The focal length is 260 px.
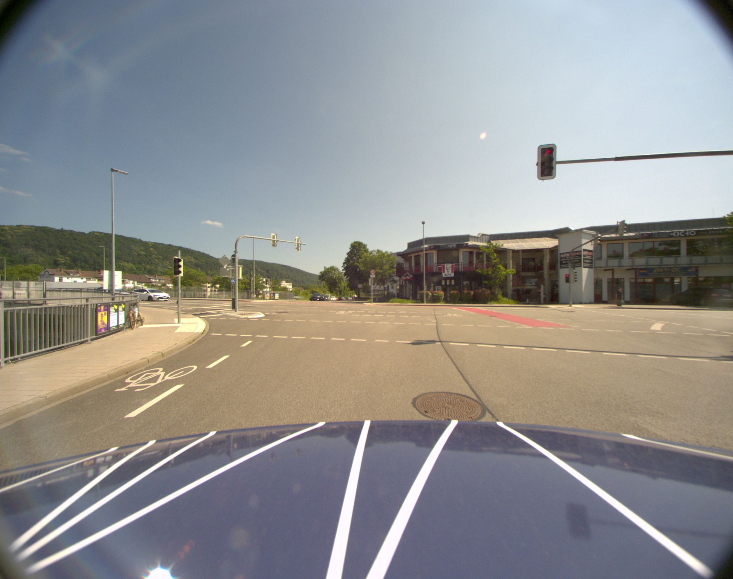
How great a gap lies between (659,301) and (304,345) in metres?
39.3

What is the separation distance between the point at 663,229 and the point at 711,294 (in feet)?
30.1

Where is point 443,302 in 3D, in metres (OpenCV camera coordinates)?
(8.54, 1.18, 29.09)

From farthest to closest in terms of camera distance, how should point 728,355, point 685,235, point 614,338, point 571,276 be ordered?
point 685,235 > point 571,276 > point 614,338 > point 728,355

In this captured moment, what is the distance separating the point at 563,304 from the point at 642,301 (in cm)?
972

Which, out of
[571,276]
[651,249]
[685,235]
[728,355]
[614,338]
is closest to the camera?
[728,355]

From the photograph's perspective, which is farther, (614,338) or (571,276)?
(571,276)

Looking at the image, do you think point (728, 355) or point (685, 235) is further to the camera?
point (685, 235)

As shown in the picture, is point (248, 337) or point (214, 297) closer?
point (248, 337)

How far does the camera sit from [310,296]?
51790mm

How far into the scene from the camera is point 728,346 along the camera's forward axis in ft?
24.0

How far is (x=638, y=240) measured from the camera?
2859cm

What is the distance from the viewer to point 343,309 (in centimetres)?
2020

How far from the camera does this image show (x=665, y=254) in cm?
3271

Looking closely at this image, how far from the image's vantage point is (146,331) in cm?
1029

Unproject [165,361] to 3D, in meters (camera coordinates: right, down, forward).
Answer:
(-5.00, 1.71, 6.36)

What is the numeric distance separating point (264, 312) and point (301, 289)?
35.7 m

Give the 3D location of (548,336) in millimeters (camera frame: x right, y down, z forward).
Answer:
(6205, 1504, 8829)

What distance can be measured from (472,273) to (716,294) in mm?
20189

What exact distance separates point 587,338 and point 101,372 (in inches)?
509

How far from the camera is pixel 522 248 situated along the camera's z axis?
98.0 ft

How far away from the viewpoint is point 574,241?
27473 millimetres

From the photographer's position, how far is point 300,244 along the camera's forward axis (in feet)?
76.2
